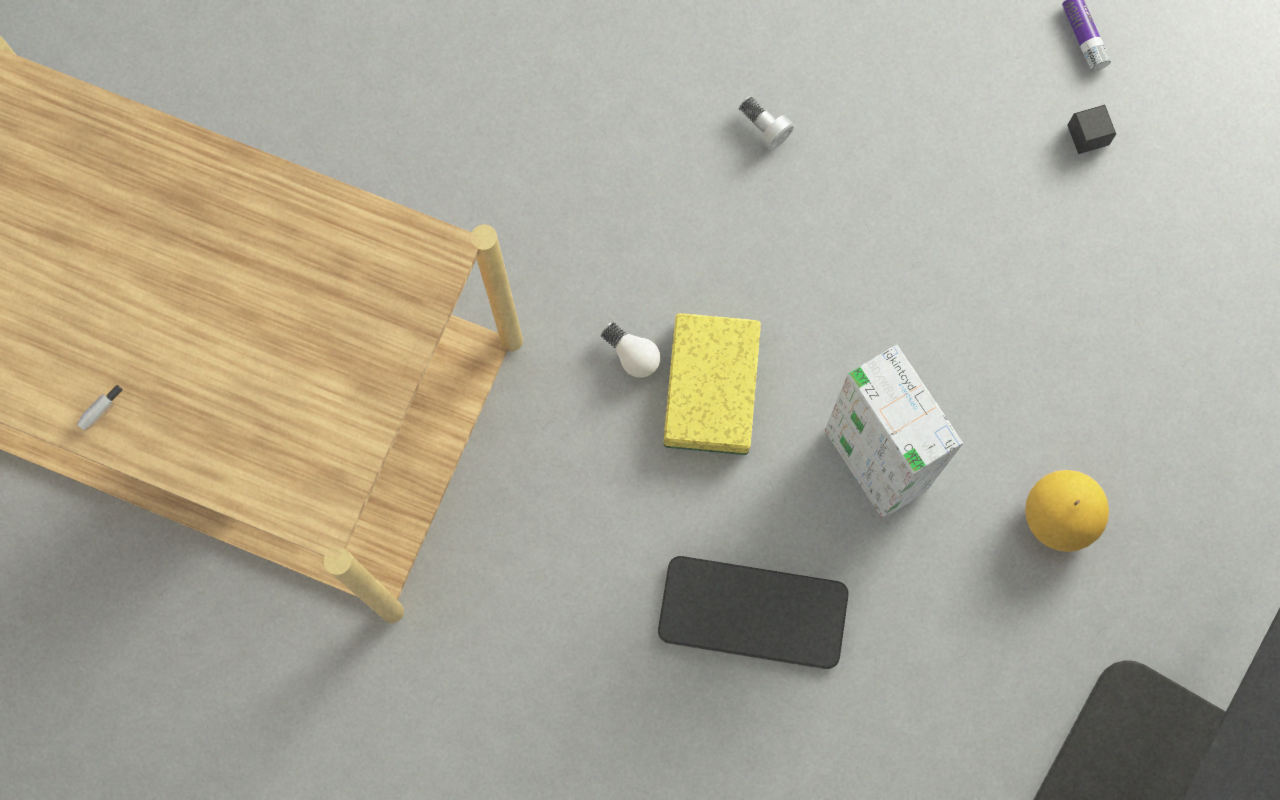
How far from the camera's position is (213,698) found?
4.689 ft

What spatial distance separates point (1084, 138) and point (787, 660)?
1.634ft

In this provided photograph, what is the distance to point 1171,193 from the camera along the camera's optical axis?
1525 millimetres

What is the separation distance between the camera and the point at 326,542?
1194mm

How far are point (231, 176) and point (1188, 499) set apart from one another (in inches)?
31.00

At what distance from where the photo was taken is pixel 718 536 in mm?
1458

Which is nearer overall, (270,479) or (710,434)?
(270,479)

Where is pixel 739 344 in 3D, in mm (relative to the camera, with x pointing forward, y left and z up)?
(1467, -80, 45)

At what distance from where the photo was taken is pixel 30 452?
146.9cm

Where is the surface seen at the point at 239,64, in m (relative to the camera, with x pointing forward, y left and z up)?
(1.558, 0.343, 0.287)

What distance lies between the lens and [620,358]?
1.47 m

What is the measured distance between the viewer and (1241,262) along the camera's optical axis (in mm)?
1510

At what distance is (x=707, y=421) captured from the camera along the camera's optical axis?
4.764ft

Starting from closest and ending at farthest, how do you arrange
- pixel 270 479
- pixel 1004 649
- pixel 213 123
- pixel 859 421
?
pixel 270 479
pixel 859 421
pixel 1004 649
pixel 213 123

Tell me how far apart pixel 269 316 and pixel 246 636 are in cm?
32.7

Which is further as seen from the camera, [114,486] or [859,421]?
[114,486]

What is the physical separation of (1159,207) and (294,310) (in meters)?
0.74
